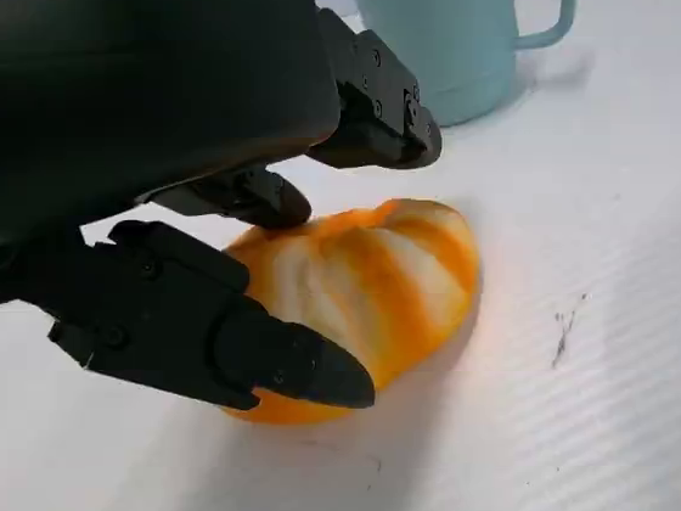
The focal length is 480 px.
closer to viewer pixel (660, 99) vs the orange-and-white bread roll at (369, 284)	the orange-and-white bread roll at (369, 284)
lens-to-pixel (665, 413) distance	13 centimeters
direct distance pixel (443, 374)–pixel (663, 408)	6 centimeters
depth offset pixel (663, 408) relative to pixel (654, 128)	-8 centimeters
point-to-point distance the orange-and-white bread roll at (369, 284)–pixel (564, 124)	15 centimeters
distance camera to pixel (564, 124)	23 centimeters
